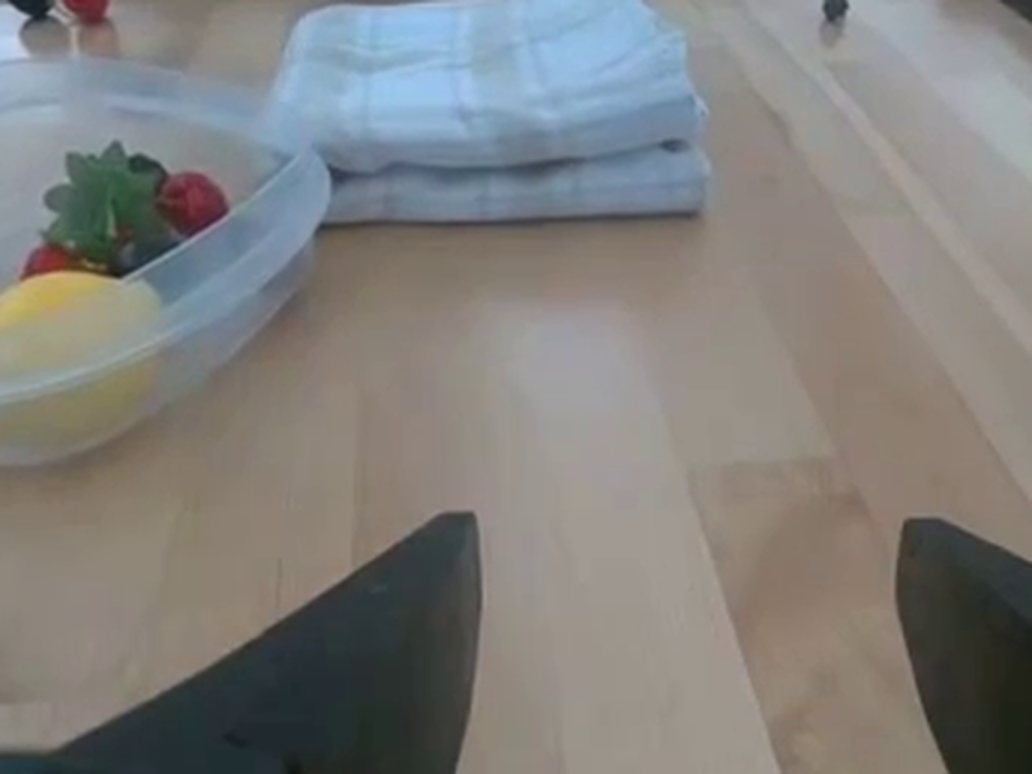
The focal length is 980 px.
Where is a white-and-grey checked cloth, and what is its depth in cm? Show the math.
Pixel: (535, 76)
Opposite edges: (271, 110), (686, 49)
Size in the image = √((686 - 271)² + (110 - 49)²) = 419 px
Real size ≈ 15.7 cm
Depth = focal length · real size / size in the image = 980 · 15.7 / 419 = 36.7 cm
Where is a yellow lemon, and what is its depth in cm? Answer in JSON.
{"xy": [61, 316], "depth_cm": 24.7}
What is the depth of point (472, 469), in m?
0.277
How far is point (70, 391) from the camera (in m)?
0.248
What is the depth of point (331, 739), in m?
0.068
